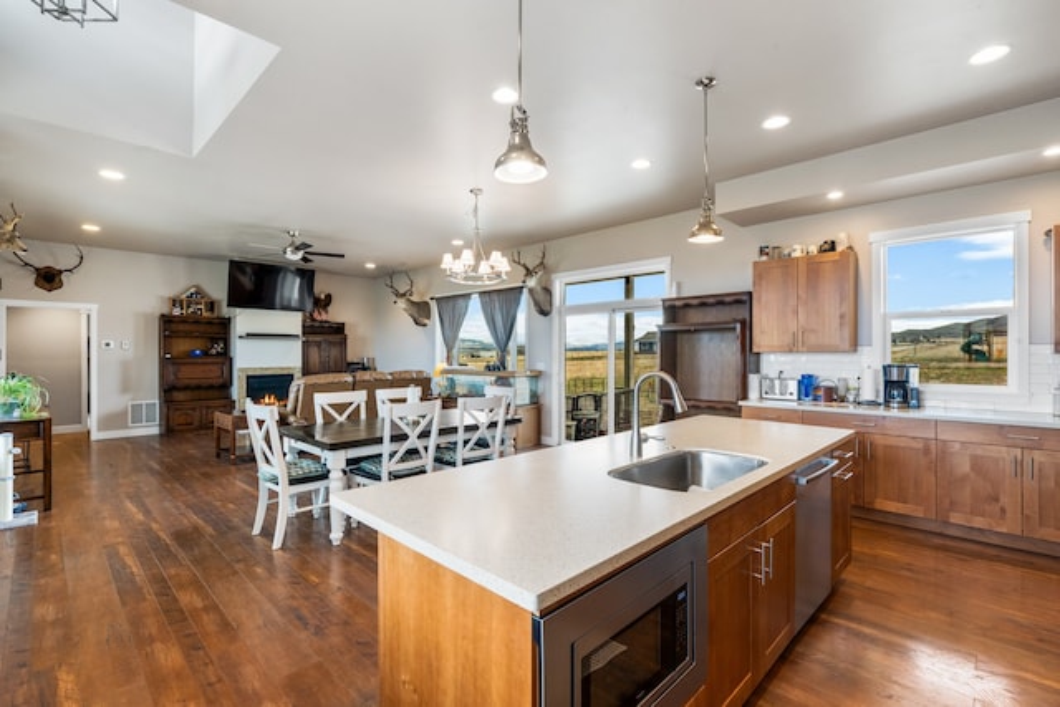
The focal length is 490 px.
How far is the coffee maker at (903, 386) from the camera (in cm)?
402.3
